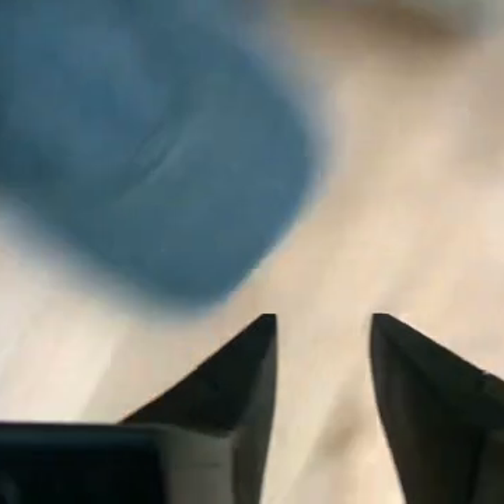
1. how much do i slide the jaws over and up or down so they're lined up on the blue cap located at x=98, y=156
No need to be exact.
Left 4 in; up 1 in
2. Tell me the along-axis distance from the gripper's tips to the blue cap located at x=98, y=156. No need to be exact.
6 in
